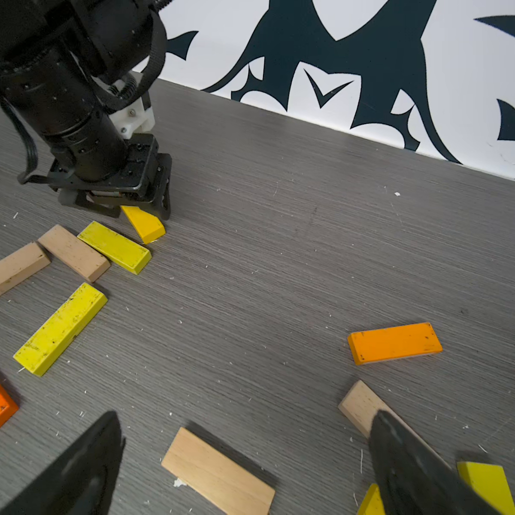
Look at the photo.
### Which is nearer the gripper: the tan plank near (82, 258), or the short yellow block near (50, 340)?
Closer one's the short yellow block.

